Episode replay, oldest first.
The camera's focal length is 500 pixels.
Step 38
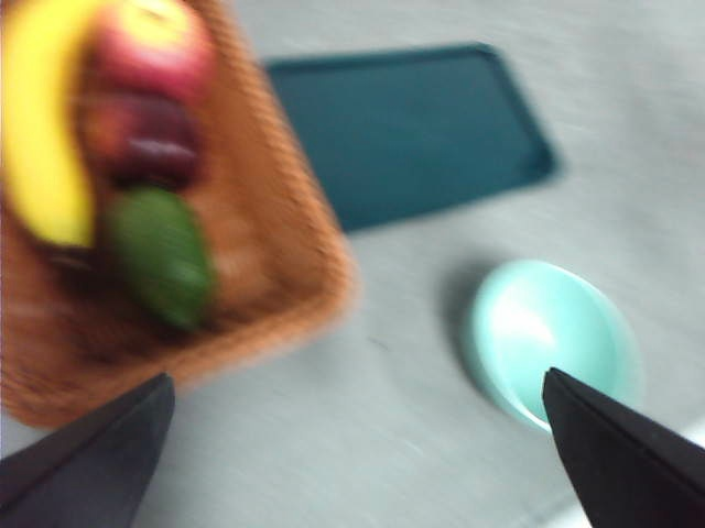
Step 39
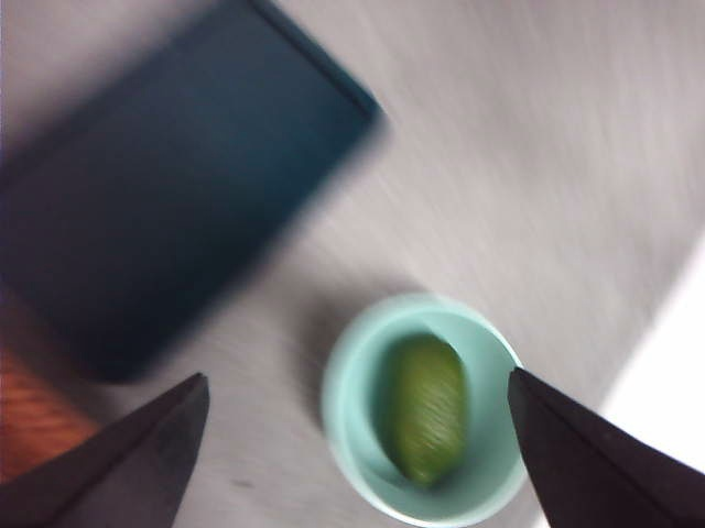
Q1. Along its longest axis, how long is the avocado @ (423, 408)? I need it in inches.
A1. Based on the photo, the length of the avocado @ (423, 408) is estimated at 3 inches.

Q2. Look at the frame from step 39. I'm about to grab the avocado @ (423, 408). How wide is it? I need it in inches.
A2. Width-wise, the avocado @ (423, 408) comes in at 2 inches.

